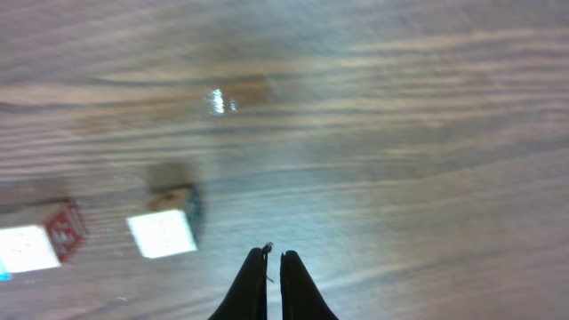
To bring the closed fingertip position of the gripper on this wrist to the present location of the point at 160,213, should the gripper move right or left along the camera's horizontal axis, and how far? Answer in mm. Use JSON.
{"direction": "left", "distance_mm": 69}

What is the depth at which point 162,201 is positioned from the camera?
180 mm

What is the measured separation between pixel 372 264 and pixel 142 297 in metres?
0.179

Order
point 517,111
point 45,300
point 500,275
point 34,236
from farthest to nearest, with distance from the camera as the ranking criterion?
point 500,275 > point 45,300 > point 517,111 > point 34,236

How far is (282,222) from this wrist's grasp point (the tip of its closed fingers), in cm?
11.1

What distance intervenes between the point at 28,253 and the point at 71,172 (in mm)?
51

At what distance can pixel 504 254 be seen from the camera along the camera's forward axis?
0.750ft

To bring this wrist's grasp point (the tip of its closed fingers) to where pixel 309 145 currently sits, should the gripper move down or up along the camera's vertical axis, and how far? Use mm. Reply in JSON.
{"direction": "up", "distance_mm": 44}

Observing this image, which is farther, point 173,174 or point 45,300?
point 45,300

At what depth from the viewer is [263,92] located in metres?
0.174

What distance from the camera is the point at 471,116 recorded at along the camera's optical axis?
0.616 ft

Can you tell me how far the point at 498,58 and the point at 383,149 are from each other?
8.8 centimetres

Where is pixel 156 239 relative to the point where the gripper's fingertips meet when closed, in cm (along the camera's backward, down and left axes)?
(-7.4, 1.3, 7.4)

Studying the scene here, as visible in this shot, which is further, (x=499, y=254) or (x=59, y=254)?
(x=499, y=254)

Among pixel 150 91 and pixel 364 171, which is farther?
pixel 364 171

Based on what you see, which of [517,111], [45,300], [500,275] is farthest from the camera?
[500,275]

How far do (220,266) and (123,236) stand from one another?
0.237ft

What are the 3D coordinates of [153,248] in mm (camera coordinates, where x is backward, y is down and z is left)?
(-171, 53, 77)

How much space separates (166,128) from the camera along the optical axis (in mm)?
178

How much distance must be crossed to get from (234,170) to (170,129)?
47 millimetres

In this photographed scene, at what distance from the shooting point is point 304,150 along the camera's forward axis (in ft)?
0.619

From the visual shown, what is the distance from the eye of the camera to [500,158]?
20.0cm

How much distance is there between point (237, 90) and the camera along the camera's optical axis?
0.173 metres

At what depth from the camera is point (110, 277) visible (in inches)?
8.35

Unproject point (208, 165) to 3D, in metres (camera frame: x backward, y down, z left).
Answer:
(-0.188, 0.005, 0.048)

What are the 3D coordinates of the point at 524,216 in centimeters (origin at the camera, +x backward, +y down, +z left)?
(-21.8, 4.4, -18.4)

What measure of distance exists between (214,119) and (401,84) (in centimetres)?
11.7
